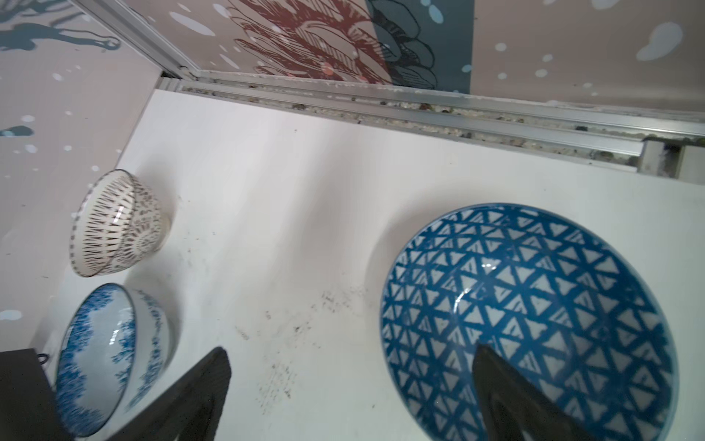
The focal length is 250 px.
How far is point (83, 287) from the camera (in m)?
0.36
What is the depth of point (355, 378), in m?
0.19
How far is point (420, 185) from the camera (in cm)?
20.7
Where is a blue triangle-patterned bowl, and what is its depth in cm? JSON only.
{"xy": [526, 317], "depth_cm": 15.3}
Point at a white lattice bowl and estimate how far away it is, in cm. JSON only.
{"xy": [118, 225], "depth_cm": 31.6}
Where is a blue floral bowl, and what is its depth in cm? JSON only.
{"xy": [110, 355], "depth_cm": 26.9}
